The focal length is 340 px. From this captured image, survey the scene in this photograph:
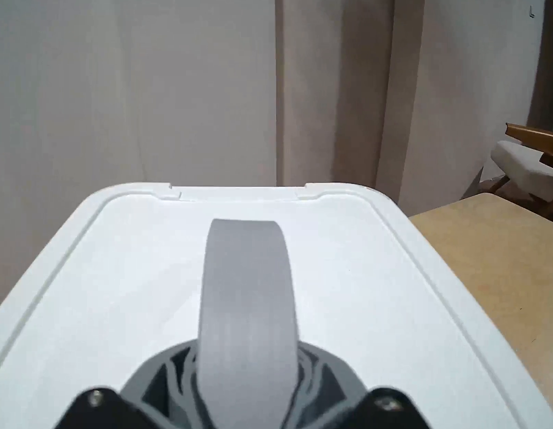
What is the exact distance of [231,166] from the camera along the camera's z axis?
1.318 m

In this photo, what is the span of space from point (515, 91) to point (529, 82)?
0.301 meters

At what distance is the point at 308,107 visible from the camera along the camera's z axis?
5.358 ft

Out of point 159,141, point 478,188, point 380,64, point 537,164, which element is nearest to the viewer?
point 159,141

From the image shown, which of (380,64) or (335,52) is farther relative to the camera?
(380,64)

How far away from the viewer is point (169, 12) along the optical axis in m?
1.002

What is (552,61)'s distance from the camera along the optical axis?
296.6 cm

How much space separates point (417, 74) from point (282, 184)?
864 mm

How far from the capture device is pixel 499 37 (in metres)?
1.911

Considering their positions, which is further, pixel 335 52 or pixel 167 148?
pixel 335 52

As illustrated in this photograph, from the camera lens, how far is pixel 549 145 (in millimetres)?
2390

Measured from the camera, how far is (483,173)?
92.91 inches

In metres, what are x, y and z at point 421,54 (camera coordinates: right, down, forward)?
(0.716, -0.788, 1.620)

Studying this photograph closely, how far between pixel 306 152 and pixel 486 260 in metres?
1.329

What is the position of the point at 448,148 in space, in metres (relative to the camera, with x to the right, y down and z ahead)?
(1.041, -0.403, 2.015)

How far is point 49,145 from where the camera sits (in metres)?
1.094

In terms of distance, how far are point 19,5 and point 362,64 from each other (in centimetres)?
149.4

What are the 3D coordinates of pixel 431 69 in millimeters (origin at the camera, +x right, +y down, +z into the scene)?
(796, -742, 1690)

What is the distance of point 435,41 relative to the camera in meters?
1.632

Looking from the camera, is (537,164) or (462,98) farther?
(537,164)

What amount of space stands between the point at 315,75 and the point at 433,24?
0.651m

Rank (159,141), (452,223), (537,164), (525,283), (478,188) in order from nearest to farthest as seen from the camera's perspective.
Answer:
(525,283), (452,223), (159,141), (537,164), (478,188)

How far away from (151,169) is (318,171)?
0.938 metres
